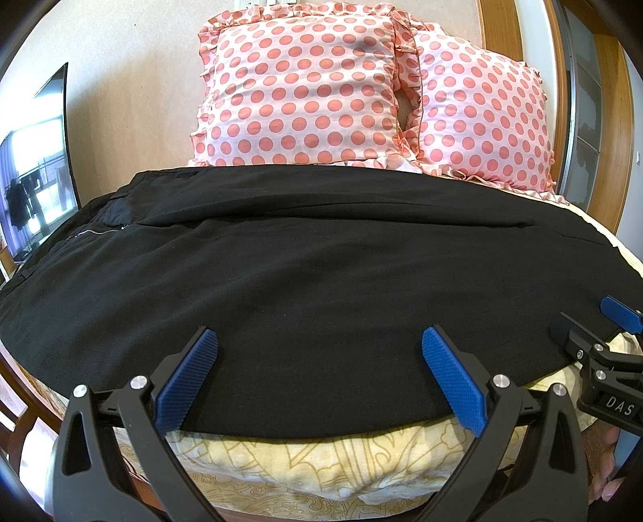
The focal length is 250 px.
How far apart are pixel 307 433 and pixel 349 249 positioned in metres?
0.125

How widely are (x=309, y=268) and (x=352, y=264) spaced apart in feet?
0.097

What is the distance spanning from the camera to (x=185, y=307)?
0.121 meters

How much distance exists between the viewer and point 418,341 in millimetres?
108

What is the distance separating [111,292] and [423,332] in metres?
0.196

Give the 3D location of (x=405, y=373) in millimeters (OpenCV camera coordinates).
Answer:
(36, 47, 94)

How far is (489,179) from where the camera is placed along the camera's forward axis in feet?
1.348

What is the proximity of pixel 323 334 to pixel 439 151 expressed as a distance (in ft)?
1.527

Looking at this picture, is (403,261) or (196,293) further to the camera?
(403,261)

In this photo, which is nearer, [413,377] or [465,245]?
[413,377]

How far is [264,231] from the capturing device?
20.1 centimetres

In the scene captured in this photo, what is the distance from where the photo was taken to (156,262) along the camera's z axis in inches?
6.12

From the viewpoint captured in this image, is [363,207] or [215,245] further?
[363,207]

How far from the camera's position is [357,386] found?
0.090 metres

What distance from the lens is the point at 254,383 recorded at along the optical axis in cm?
9.0

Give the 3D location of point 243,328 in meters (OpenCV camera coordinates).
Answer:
(-0.038, 0.032, 0.115)

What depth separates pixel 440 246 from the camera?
0.598 ft
